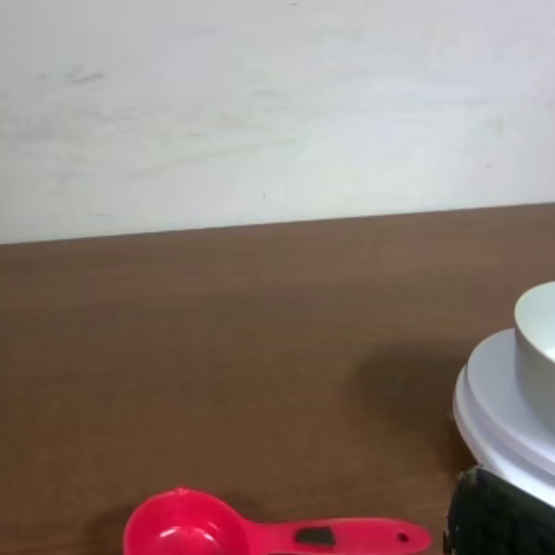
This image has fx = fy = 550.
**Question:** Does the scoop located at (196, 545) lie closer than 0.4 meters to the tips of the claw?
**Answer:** yes

